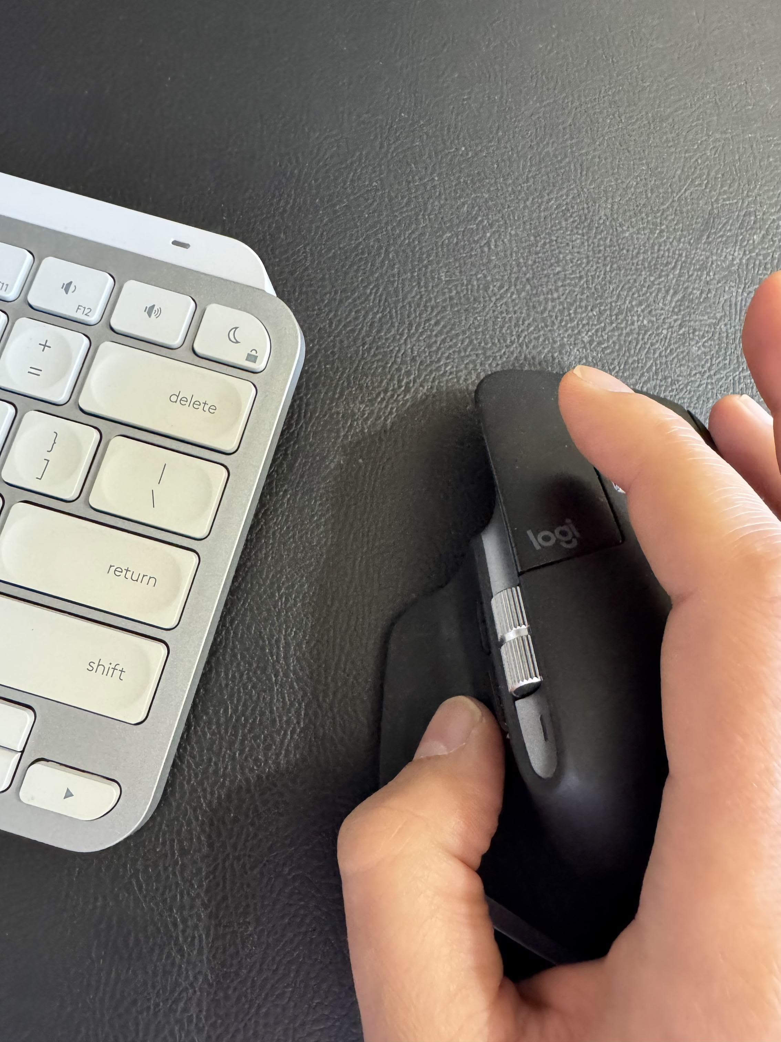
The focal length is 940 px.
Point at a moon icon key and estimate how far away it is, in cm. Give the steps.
Location: (233, 339)
Endpoints: (201, 323), (269, 355)
Apparent size = √((269 − 201)² + (355 − 323)²) = 75 px
Real size ≈ 1.5 cm
Distance from the camera = focal length × real size ÷ apparent size = 940 × 1.5 ÷ 75 = 18.8 cm
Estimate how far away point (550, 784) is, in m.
0.157
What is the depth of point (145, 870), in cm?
17.1
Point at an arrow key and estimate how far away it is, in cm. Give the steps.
Location: (68, 791)
Endpoints: (23, 782), (116, 801)
Apparent size = √((116 − 23)² + (801 − 782)²) = 95 px
Real size ≈ 1.6 cm
Distance from the camera = focal length × real size ÷ apparent size = 940 × 1.6 ÷ 95 = 15.8 cm
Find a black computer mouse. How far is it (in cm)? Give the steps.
Location: (547, 675)
Endpoints: (522, 371), (568, 959)
Apparent size = √((568 − 522)² + (959 − 371)²) = 590 px
Real size ≈ 10.6 cm
Distance from the camera = focal length × real size ÷ apparent size = 940 × 10.6 ÷ 590 = 16.9 cm
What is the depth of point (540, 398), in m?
0.191
